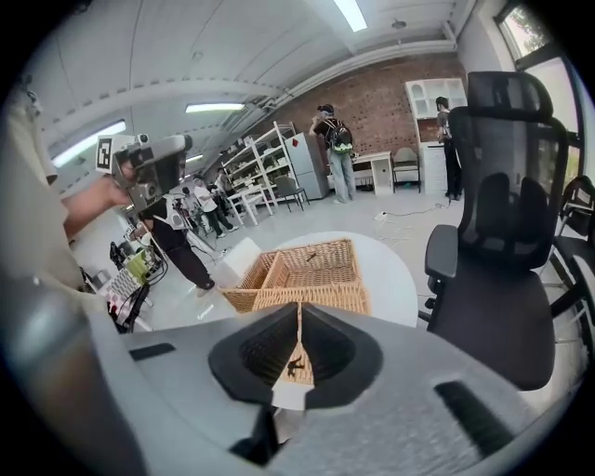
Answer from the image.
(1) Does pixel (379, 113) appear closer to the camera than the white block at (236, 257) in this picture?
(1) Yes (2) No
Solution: (2)
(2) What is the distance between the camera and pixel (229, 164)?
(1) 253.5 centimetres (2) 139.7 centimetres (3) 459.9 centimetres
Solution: (3)
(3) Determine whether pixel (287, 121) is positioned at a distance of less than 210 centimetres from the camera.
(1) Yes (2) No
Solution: (2)
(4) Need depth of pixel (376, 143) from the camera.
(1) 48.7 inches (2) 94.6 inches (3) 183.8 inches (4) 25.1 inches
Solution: (2)
